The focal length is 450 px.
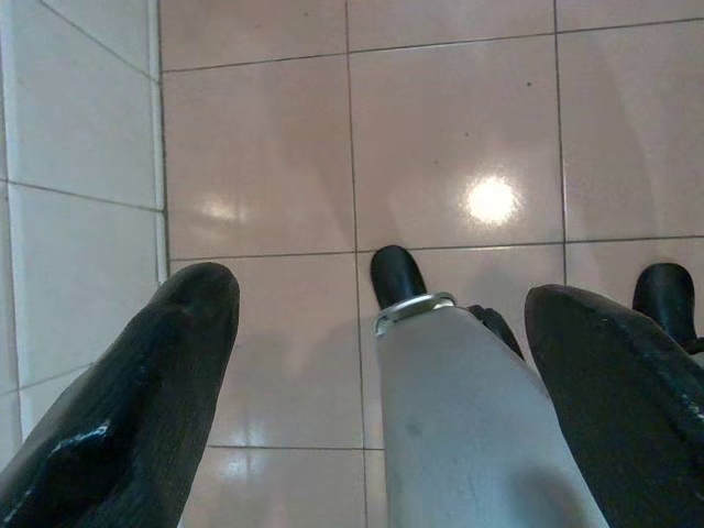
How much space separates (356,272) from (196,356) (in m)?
0.59

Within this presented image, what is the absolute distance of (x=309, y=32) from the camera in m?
0.64

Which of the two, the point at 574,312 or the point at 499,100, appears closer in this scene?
the point at 574,312

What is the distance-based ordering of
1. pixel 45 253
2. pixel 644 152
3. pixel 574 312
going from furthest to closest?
1. pixel 644 152
2. pixel 45 253
3. pixel 574 312

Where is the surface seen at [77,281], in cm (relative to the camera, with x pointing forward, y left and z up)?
(49.8, 31.4, -2.0)

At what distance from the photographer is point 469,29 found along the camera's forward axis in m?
0.61

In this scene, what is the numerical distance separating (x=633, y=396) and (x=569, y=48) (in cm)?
66.4

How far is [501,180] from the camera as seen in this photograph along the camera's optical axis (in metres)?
0.61

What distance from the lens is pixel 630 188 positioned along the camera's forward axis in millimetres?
585

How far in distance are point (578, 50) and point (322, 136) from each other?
0.37 metres

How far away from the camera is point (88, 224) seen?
519 millimetres

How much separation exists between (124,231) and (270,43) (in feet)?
1.11

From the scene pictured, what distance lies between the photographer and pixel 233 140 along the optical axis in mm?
660

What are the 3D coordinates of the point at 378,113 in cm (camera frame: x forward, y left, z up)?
(63.1, -3.4, 21.2)

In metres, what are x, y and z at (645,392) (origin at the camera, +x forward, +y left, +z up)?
(0.064, -0.042, -0.019)

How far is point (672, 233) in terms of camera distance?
575 millimetres

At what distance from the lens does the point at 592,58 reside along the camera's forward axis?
0.59 m

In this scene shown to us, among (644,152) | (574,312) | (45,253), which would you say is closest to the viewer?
(574,312)

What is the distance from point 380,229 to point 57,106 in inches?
16.22

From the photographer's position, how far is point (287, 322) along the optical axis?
2.191 ft

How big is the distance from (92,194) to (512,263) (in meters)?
0.55

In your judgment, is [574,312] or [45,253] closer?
[574,312]
